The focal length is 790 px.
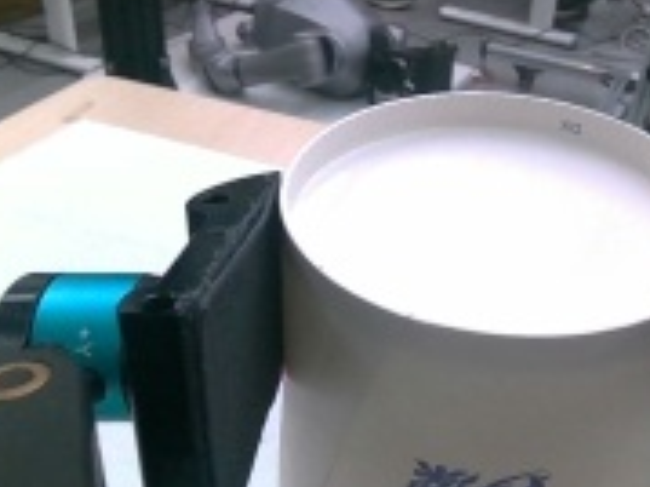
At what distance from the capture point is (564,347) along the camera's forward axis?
0.252 feet

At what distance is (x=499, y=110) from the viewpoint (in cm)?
12.3

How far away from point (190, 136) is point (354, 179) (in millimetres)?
535

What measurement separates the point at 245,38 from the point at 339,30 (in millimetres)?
461

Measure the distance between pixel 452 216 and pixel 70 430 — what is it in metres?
0.052

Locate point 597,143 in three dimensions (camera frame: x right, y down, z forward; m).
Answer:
(0.042, -0.015, 0.117)

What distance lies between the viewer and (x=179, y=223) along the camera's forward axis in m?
0.506

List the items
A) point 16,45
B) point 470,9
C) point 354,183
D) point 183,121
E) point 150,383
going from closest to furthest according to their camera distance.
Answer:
1. point 150,383
2. point 354,183
3. point 183,121
4. point 16,45
5. point 470,9

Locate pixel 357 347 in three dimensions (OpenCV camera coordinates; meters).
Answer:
(0.004, 0.011, 0.085)

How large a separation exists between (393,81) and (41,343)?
6.599 ft

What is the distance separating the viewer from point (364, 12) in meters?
2.072

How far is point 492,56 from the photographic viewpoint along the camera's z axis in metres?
2.451

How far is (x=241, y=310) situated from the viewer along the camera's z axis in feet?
0.282

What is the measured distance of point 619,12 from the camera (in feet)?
9.515

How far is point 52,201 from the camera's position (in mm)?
524

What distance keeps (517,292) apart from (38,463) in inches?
1.98

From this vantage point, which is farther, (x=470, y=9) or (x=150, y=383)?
(x=470, y=9)

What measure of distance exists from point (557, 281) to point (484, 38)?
2667 millimetres

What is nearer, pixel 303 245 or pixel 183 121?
pixel 303 245

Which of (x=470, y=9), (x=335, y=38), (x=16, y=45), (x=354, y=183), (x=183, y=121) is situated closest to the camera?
(x=354, y=183)

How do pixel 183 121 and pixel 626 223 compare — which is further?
pixel 183 121

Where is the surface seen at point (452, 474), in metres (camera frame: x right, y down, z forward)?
(0.014, 0.025, 0.083)

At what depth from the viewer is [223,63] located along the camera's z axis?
2.091m
